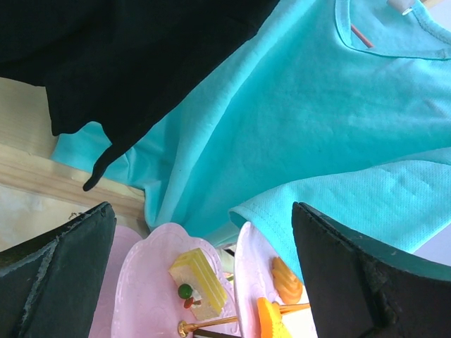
What is the lateral distance, with direction, from the gripper tips to the yellow cake at (192, 271)?
1.1 cm to the left
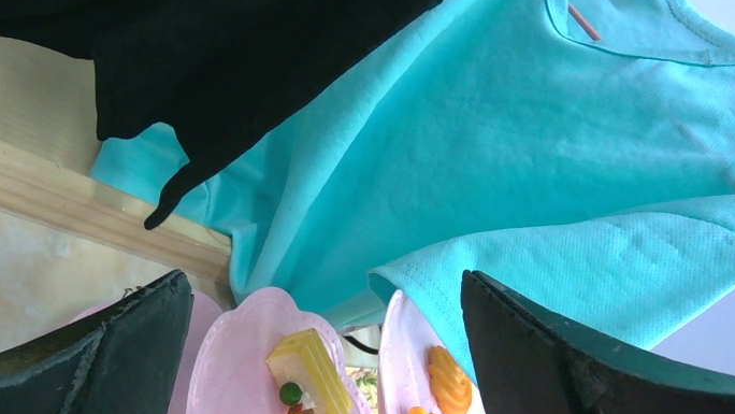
What is the lateral distance, with direction, from the gripper tips to the black garment at (220, 41)?
(1) 6.0 cm to the right (2) 6.0 cm to the left
(2)
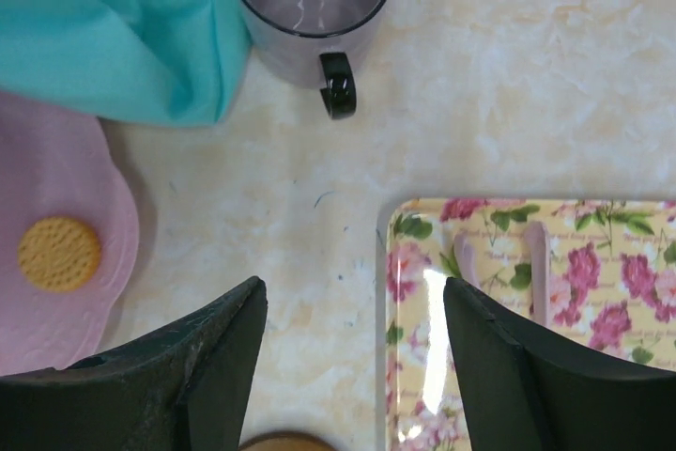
What is the lateral distance, with direction, from the gripper tips to the scalloped pink stand at (43, 169)?
(1) 20.9 cm to the left (2) 20.9 cm to the right
(1)
